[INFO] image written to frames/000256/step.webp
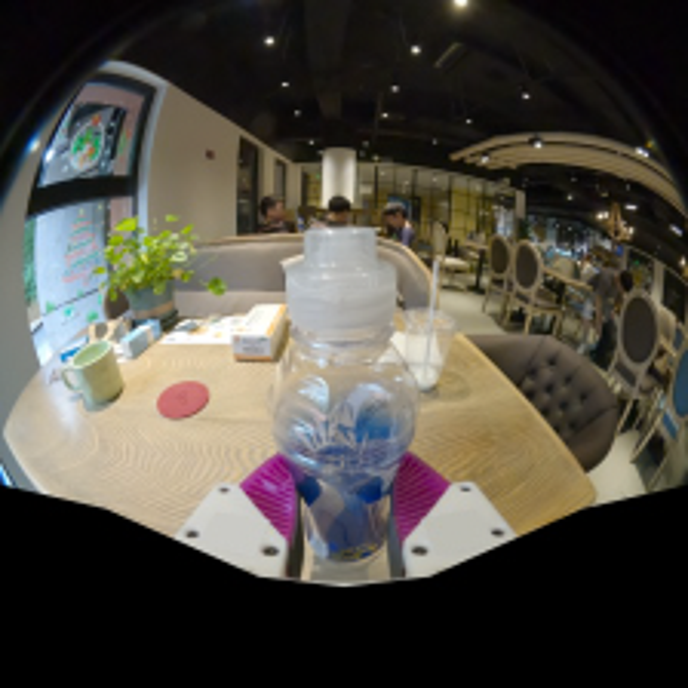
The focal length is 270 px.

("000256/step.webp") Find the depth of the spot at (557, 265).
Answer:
255 cm
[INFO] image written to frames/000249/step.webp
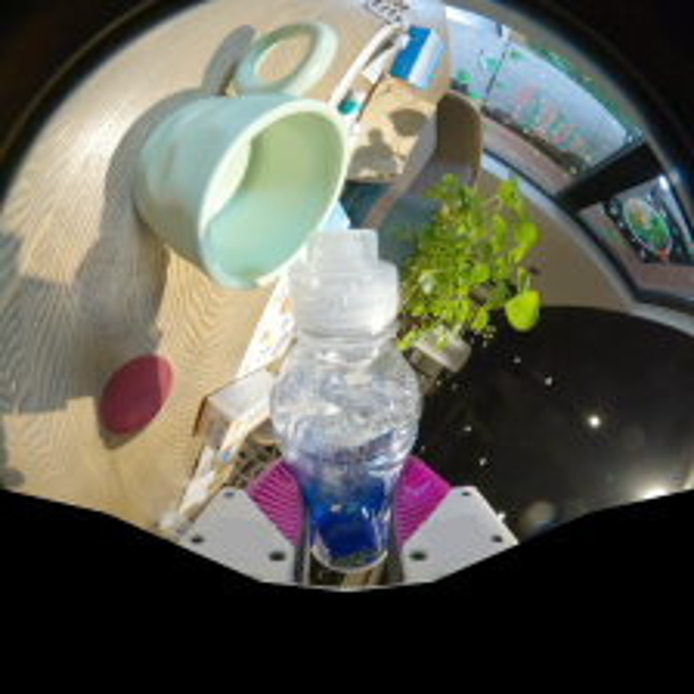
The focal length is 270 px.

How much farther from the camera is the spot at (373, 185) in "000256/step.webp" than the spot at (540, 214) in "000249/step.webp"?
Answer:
410 cm
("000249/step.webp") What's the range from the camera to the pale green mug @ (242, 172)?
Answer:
15 cm
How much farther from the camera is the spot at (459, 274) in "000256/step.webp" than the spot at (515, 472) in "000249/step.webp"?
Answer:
229 cm
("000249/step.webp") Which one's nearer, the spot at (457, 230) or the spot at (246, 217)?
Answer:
The spot at (246, 217)
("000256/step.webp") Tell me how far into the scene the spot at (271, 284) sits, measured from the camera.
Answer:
153 cm
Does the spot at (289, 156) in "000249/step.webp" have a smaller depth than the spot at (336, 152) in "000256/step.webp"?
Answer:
Yep
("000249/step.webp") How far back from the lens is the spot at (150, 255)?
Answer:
13 cm
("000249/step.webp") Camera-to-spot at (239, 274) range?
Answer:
13 cm
